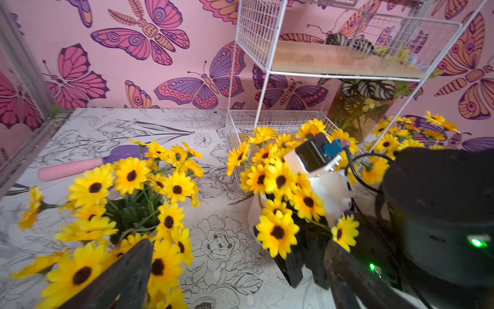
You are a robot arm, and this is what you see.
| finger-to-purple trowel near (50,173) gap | 43.2 cm |
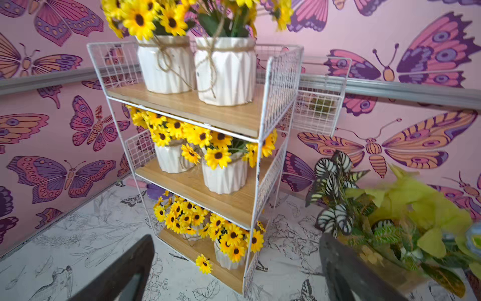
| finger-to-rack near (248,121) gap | 13.3 cm |
